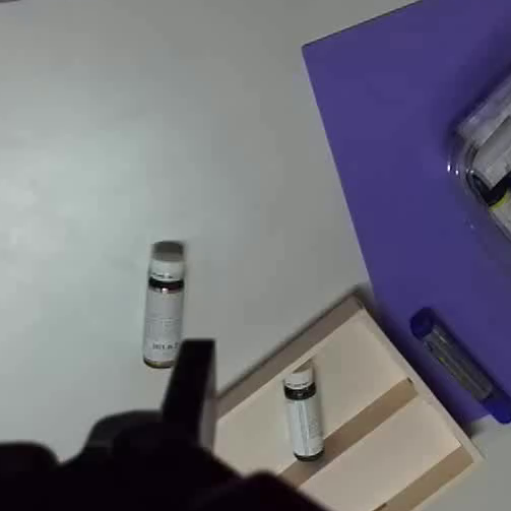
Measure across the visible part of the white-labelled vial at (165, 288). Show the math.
Physical size ≈ 8.8 cm
Opposite edges: (160, 368), (168, 242)
Size in the image = √((168 - 160)² + (368 - 242)²) = 126 px
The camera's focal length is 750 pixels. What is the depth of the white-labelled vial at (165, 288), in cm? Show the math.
Distance from the camera = focal length · physical size / size in the image = 750 · 8.8 / 126 = 52.4 cm
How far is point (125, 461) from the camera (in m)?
0.111
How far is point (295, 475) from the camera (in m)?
0.578
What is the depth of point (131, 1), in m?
0.442
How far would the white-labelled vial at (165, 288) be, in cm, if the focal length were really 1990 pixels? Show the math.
Distance from the camera = focal length · physical size / size in the image = 1990 · 8.8 / 126 = 139.0 cm
